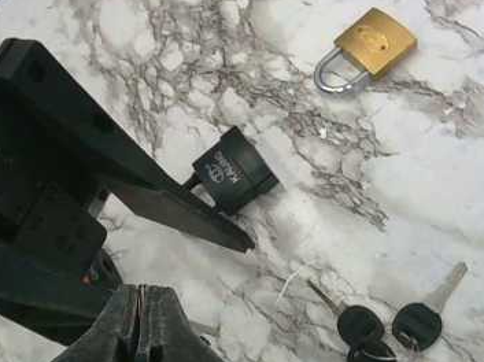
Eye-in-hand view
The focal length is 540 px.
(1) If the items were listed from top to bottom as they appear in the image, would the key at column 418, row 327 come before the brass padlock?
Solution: no
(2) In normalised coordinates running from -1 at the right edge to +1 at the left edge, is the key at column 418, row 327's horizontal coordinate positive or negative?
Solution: negative
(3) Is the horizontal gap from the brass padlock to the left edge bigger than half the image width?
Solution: yes
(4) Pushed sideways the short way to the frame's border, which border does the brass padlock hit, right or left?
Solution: right
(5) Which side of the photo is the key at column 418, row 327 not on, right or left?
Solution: left
